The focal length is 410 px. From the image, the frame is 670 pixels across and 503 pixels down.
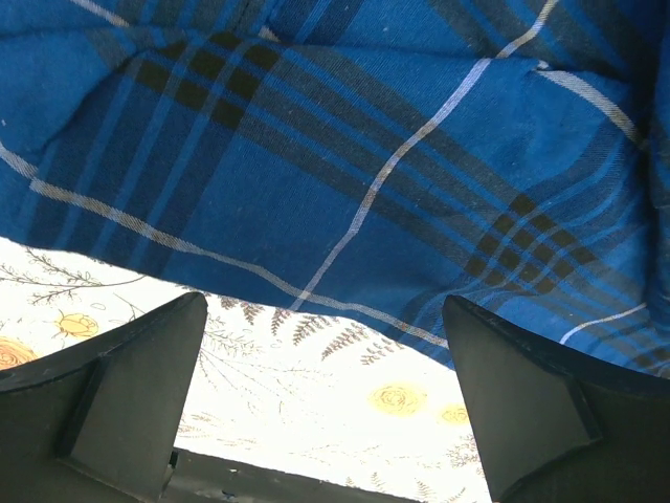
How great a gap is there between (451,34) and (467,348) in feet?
0.297

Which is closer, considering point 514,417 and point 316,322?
point 514,417

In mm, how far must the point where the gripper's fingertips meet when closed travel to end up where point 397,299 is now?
29

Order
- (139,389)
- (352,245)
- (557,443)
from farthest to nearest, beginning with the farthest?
(352,245) > (139,389) > (557,443)

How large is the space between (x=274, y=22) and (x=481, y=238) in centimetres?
9.2

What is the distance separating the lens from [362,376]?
0.737 ft

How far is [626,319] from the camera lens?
17.2 cm

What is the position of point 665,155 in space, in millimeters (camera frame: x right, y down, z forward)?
(98, -29, 117)

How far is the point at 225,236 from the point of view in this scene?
0.425 ft

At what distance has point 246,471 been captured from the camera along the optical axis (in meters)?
0.299

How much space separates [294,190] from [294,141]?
0.57 inches

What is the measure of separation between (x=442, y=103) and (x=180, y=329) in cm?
10.1

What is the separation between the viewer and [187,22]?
0.349ft

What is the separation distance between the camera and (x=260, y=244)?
0.436 ft

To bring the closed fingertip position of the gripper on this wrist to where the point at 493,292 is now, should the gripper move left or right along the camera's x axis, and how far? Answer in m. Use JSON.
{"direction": "right", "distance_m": 0.065}

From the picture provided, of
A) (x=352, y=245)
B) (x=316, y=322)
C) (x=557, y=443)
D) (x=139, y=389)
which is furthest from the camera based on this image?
(x=316, y=322)

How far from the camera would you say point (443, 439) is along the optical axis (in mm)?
264

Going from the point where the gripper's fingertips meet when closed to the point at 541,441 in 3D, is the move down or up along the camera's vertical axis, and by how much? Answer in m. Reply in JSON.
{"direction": "down", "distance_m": 0.020}

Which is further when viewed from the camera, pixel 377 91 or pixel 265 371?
pixel 265 371

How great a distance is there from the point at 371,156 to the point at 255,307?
0.103 meters

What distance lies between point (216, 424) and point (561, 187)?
232 mm

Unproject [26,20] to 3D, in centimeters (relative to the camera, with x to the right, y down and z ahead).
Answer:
(-7.6, -6.0, 10.3)

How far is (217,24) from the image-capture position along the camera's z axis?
107 mm

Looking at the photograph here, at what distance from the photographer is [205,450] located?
0.279 m

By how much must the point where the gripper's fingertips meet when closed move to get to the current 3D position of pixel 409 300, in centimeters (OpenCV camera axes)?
(3.3, -0.1, 0.7)

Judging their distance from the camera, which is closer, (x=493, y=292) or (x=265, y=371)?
(x=493, y=292)

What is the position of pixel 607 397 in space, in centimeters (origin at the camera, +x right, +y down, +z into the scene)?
(4.4, 2.2, 6.3)
